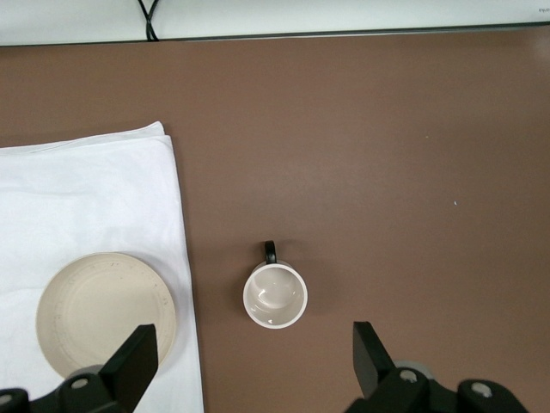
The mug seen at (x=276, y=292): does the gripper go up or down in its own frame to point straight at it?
Down.
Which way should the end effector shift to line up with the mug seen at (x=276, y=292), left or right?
Right.
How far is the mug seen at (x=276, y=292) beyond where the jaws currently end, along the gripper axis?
Around 39.4 centimeters.
